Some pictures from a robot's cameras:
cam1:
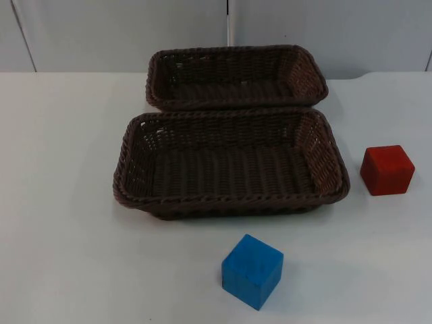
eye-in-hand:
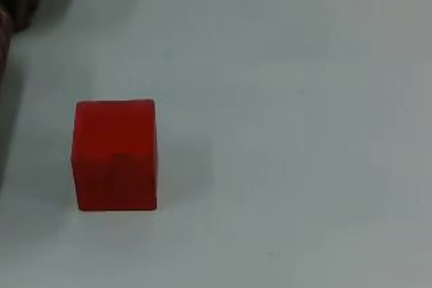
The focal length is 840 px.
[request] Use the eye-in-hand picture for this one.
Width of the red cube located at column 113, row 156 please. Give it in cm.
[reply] 5.0
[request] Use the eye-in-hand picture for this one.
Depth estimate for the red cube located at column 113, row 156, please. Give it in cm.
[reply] 48.3
